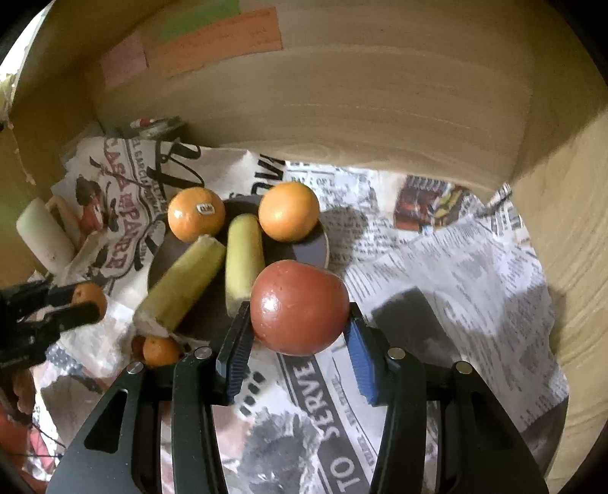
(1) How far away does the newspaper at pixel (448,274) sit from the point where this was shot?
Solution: 20.9 cm.
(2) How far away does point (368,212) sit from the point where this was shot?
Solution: 28.8 cm.
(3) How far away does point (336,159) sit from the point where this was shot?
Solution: 30.1 cm.
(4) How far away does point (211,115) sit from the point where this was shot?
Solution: 29.7 cm.
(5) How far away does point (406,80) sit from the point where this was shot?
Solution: 19.1 cm.
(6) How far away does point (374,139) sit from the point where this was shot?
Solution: 26.2 cm.
